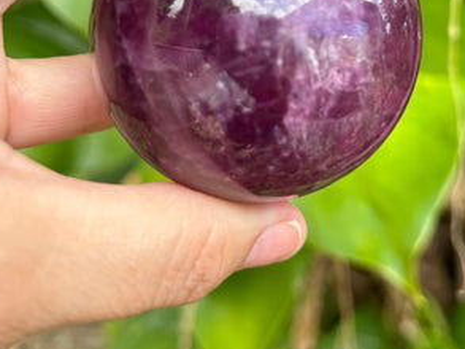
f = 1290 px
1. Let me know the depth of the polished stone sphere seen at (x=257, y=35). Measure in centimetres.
22.2
